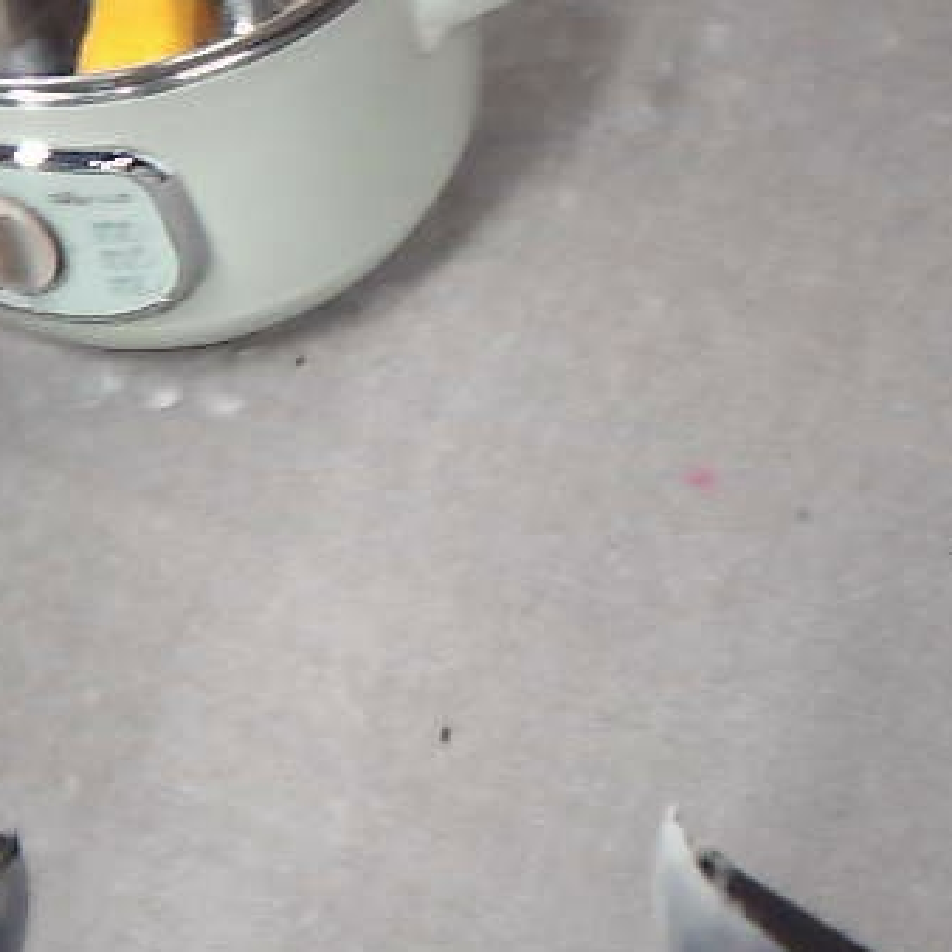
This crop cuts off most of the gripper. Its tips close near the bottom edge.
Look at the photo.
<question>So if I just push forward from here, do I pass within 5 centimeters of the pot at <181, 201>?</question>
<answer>no</answer>
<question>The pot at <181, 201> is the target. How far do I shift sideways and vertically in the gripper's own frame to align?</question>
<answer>Move 0.058 meters left and 0.050 meters up.</answer>
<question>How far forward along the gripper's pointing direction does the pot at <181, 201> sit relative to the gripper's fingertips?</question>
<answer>Estimated 0.320 meters.</answer>
